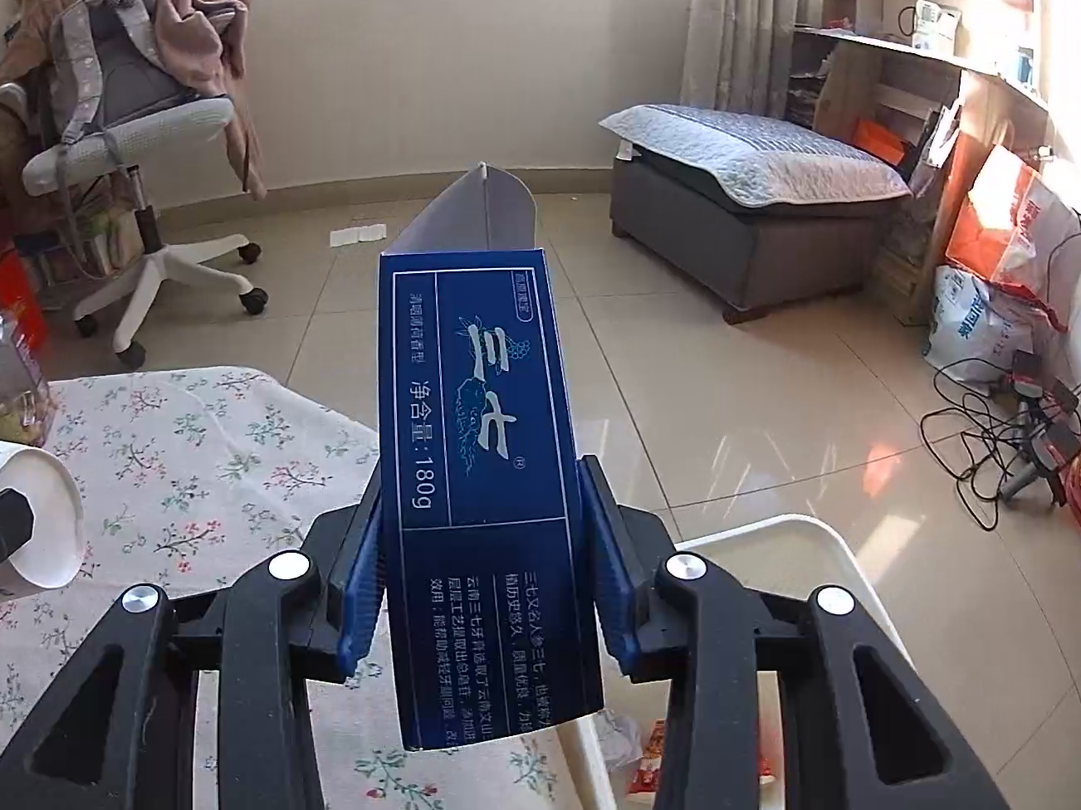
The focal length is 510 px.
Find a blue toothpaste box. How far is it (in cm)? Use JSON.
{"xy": [493, 636], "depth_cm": 8.9}
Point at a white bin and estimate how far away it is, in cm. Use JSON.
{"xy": [789, 553], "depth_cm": 32.0}
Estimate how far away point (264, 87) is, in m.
1.456
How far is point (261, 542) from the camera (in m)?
0.315
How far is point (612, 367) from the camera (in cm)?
91.4
